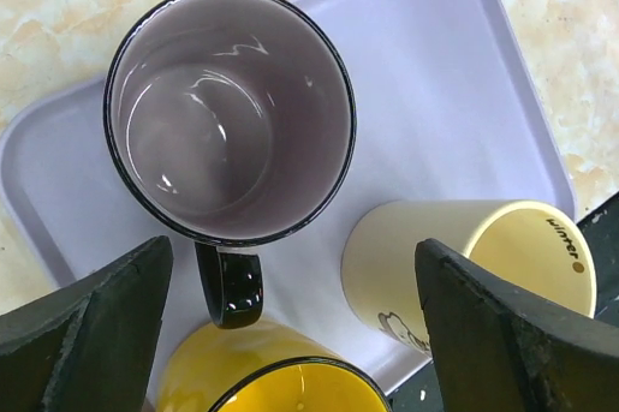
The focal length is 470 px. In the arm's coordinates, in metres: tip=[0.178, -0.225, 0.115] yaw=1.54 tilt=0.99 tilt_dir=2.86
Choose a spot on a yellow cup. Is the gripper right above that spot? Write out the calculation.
Yellow cup: pixel (256, 402)
Spot straight below the gripper: (280, 249)
Gap right in the picture ≈ 0.015 m (measured parallel to the ground, though from here the point appears left of the landing spot)
Gap up in the picture ≈ -0.082 m
Picture right, in the arm's axes = (cos(yaw), sin(yaw)) = (cos(1.54), sin(1.54)) = (0.031, 1.000)
Picture up, in the arm's axes = (-sin(yaw), cos(yaw)) = (-1.000, 0.031)
Move = gap right × picture right + gap up × picture up = 0.015 × (0.031, 1.000) + (-0.082) × (-1.000, 0.031) = (0.082, 0.012) m
Target = tip + move = (0.178, -0.225) + (0.082, 0.012) = (0.260, -0.213) m
Distance to move = √(0.082² + 0.012²) = 0.083 m
Lined up (within 0.02 m)? 0.083 ≥ 0.02, so no
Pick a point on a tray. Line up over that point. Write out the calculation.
Tray: pixel (451, 120)
Spot straight below the gripper: (280, 249)
Gap right in the picture ≈ 0.144 m
Gap up in the picture ≈ 0.075 m
Picture right, in the arm's axes = (cos(yaw), sin(yaw)) = (cos(1.54), sin(1.54)) = (0.031, 1.000)
Picture up, in the arm's axes = (-sin(yaw), cos(yaw)) = (-1.000, 0.031)
Move = gap right × picture right + gap up × picture up = 0.144 × (0.031, 1.000) + 0.075 × (-1.000, 0.031) = (-0.071, 0.146) m
Target = tip + move = (0.178, -0.225) + (-0.071, 0.146) = (0.107, -0.079) m
Distance to move = √((-0.071)² + 0.146²) = 0.162 m
Lined up before moving (within 0.02 m)? 0.162 ≥ 0.02, so no
